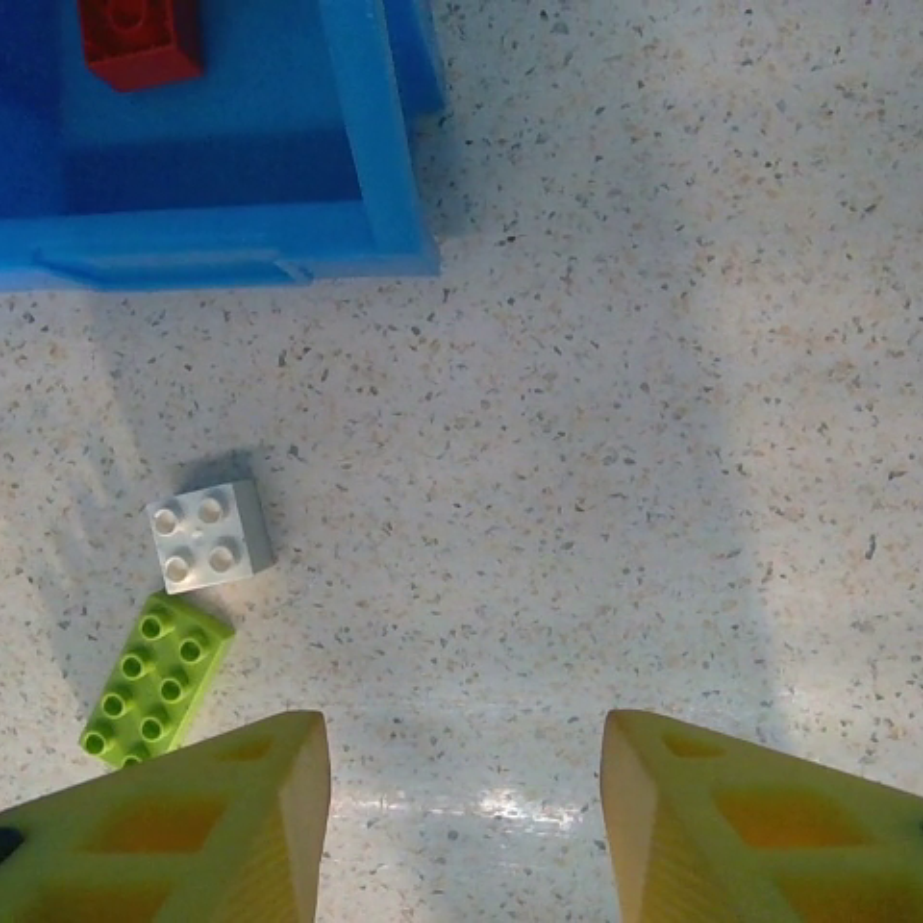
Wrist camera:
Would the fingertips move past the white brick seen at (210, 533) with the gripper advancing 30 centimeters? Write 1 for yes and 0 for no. 1
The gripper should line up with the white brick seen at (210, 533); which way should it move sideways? Left.
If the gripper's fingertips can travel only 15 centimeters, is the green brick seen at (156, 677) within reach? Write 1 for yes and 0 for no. 0
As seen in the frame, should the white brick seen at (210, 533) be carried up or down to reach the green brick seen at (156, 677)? Down.
